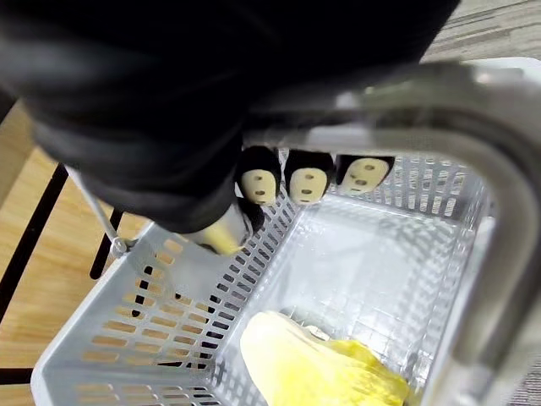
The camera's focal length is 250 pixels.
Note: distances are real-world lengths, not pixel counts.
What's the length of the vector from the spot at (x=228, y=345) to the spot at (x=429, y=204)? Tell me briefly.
30.4 centimeters or so.
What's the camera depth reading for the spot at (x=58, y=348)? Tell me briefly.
19.6 centimeters, roughly.
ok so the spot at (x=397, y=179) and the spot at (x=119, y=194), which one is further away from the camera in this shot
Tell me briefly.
The spot at (x=397, y=179) sits farther back.
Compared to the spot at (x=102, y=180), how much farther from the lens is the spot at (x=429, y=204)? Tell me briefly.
The spot at (x=429, y=204) is farther by 23.5 centimeters.
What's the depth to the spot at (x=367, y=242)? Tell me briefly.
Its depth is about 33.6 centimeters.
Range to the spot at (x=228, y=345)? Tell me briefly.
That's 33.4 centimeters.
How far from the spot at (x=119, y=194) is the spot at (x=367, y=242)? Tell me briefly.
32.4 centimeters
